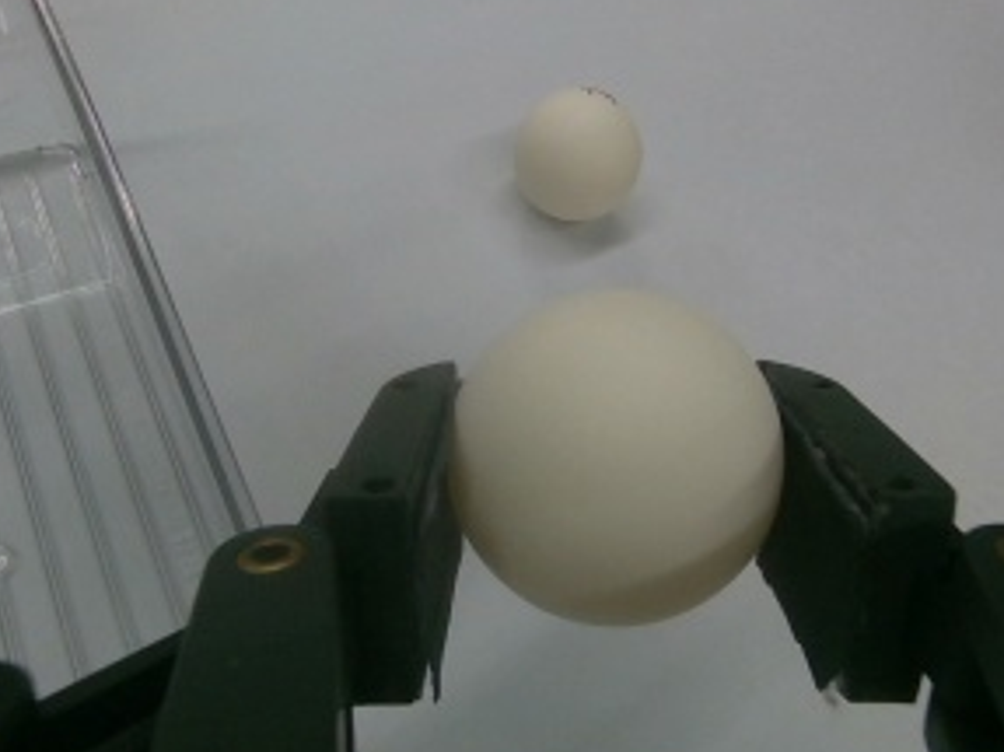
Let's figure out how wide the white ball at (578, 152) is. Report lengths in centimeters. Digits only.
3.7

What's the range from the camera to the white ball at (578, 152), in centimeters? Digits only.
21.7

